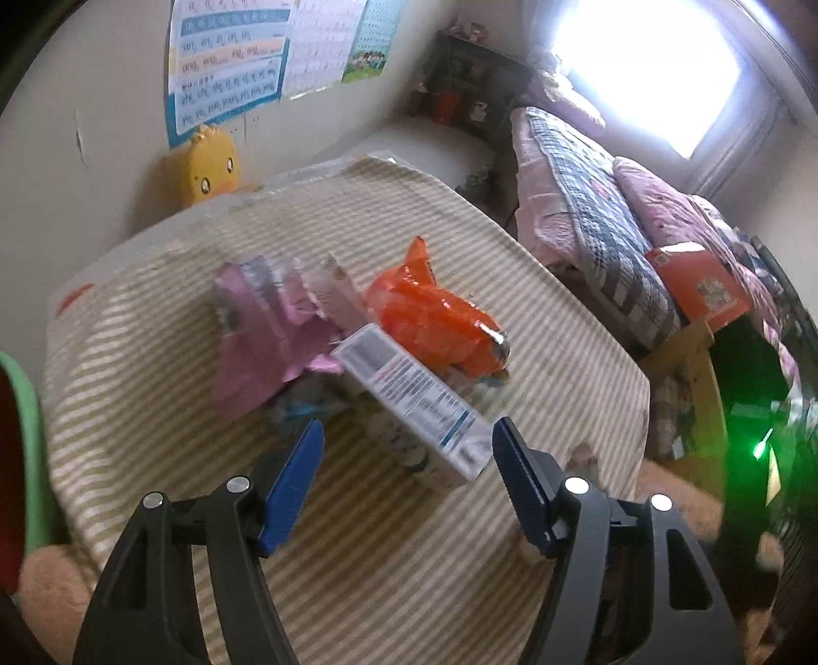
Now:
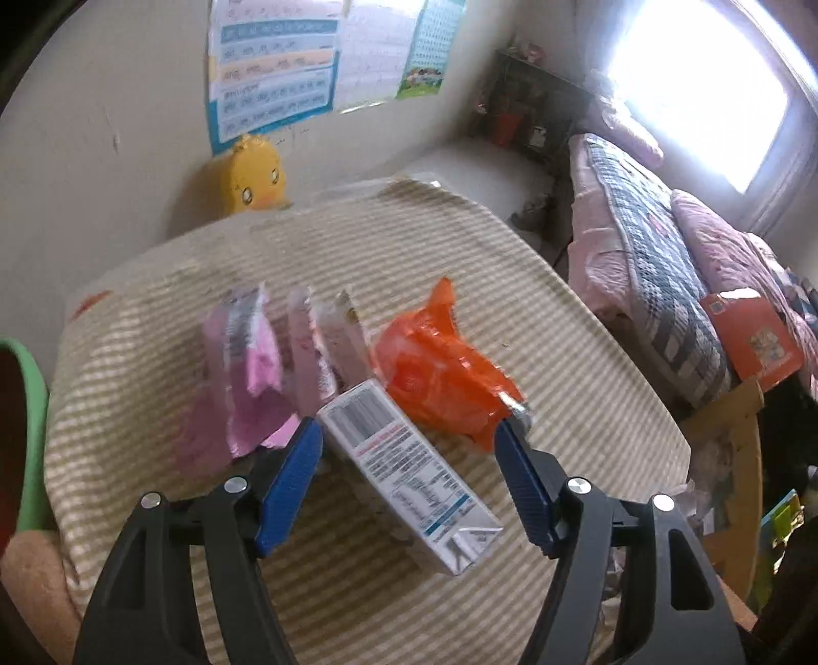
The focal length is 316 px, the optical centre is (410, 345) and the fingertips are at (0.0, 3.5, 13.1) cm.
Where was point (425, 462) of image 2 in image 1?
[428, 386]
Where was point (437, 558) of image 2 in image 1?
[453, 469]
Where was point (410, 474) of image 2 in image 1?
[418, 396]
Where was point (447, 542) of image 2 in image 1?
[459, 452]
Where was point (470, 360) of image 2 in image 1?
[450, 302]
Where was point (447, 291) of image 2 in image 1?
[421, 249]
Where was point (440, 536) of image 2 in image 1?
[453, 447]
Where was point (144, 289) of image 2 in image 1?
[132, 274]
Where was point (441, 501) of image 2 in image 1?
[448, 416]
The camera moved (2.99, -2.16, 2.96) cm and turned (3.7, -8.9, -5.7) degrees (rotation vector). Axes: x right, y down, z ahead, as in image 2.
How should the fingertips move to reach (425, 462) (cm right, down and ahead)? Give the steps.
In image 1: (428, 386)
Lens distortion: too large to triangulate
Depth by eye ≈ 14.7 cm
Right of the camera ≈ 0.7 cm
Down from the camera ≈ 5.8 cm
Offset = (right, down, depth) - fingertips = (0.7, 5.8, 14.7) - (0.0, 3.5, 13.1) = (0.7, 2.3, 1.6) cm
Between the fingers? no
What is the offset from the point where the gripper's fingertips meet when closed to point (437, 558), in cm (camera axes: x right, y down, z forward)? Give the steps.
In image 1: (453, 469)
Lens distortion: too large to triangulate
Depth by eye ≈ 12.2 cm
Right of the camera ≈ 1.3 cm
Down from the camera ≈ 9.9 cm
Offset = (right, down, depth) - fingertips = (1.3, 9.9, 12.2) - (0.0, 3.5, 13.1) = (1.3, 6.4, -0.9) cm
Between the fingers? no
